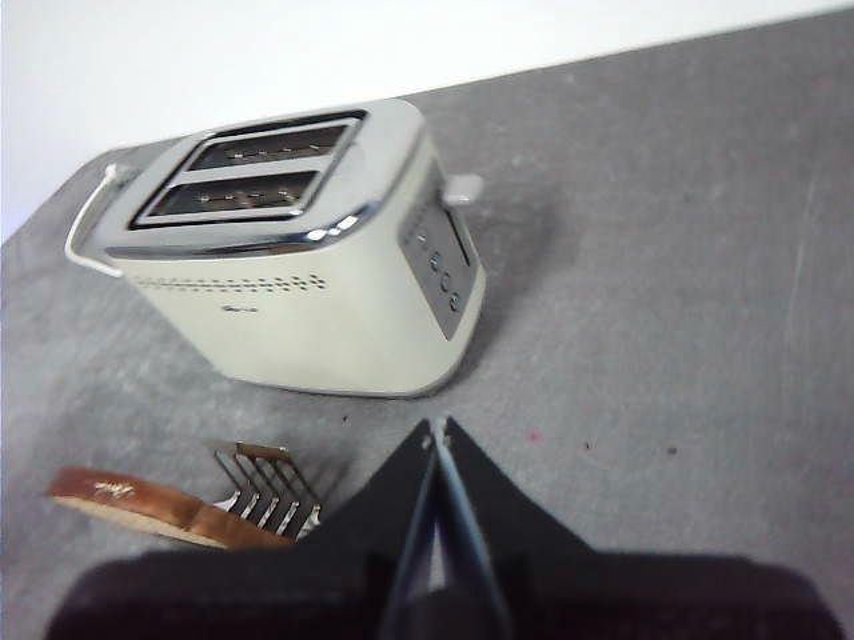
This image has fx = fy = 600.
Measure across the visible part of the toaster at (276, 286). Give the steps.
Real size ≈ 21.3 cm
Opposite edges: (271, 118), (279, 386)
Apparent size = √((279 − 271)² + (386 − 118)²) = 268 px
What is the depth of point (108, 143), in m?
1.071
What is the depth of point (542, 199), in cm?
59.1
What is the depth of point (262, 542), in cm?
37.6
